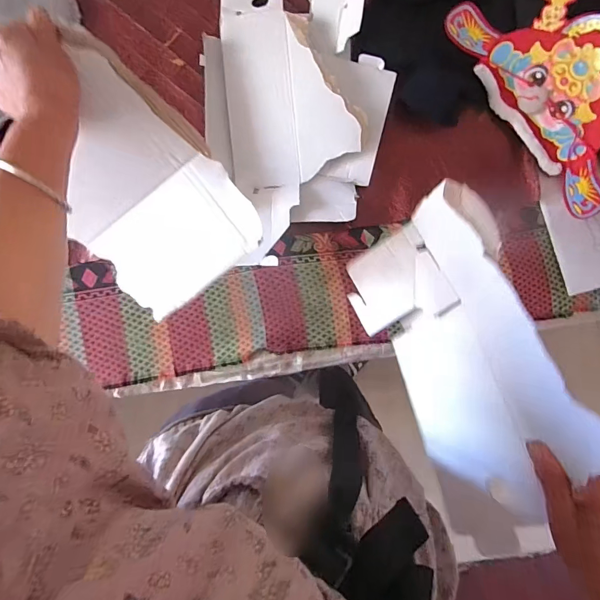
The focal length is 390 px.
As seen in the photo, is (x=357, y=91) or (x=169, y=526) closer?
(x=169, y=526)

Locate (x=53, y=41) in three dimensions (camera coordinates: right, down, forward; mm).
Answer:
(-225, -242, 361)

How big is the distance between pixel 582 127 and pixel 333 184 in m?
0.456

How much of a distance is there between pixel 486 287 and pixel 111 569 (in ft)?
1.161

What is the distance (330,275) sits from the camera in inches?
27.56

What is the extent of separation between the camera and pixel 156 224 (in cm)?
45.1

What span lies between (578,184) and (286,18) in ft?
1.997

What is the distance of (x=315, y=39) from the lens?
63.8 centimetres

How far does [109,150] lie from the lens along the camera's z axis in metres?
0.495

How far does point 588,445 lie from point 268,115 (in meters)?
0.644

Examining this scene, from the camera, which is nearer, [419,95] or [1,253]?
[1,253]

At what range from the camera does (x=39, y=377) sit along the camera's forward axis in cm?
24.9

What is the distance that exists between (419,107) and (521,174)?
23.0 centimetres

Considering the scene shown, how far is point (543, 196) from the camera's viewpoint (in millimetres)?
657

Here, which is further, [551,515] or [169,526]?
[551,515]

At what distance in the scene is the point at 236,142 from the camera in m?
0.684

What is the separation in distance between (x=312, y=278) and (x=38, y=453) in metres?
0.521

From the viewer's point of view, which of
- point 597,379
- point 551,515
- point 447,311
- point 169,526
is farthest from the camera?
point 597,379

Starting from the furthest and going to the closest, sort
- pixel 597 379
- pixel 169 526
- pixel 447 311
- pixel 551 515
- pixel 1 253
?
pixel 597 379
pixel 447 311
pixel 551 515
pixel 1 253
pixel 169 526

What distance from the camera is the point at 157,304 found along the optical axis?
470 millimetres

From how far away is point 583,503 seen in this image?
0.310 m

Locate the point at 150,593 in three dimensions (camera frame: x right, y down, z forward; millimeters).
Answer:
(-68, 137, 214)

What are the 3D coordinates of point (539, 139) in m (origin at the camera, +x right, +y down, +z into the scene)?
(0.446, -0.300, 0.634)
